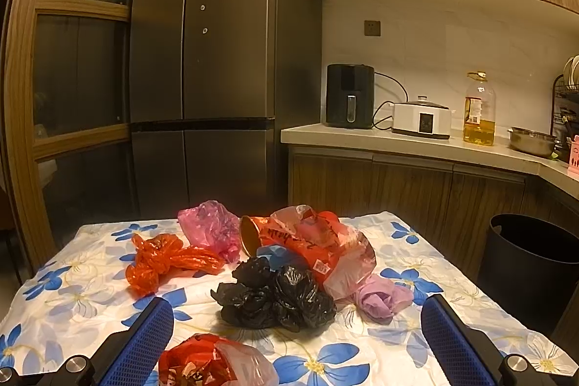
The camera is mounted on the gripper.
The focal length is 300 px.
From the camera's view, to reach the orange bag @ column 166, row 262, which way must the black bag @ column 276, row 300 travel horizontally? Left.
When the steel fridge @ column 219, row 69 is the comparison point, does the orange bag @ column 166, row 262 sit farther from the camera or closer to it? Closer.
Going by the image alone, is the pink bag @ column 210, row 228 on the right or the left of the lilac wad? Left.
The location of the black bag @ column 276, row 300: how do I move the steel fridge @ column 219, row 69 there, using the camera's left/right, up/down and forward/back? Answer in inches. Right by 10in, down by 24in, back by 25in.
What vertical direction in the picture is the pink bag @ column 210, row 228 from the black bag @ column 276, row 300, up or down? Up.
